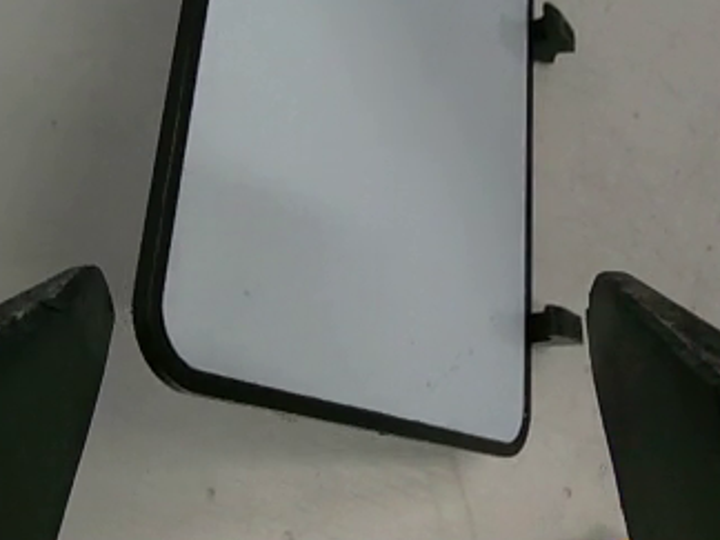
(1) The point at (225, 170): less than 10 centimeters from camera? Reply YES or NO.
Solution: NO
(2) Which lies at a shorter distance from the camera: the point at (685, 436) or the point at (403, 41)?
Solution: The point at (685, 436), by the look of it.
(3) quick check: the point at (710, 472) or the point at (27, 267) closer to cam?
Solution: The point at (710, 472), by the look of it.
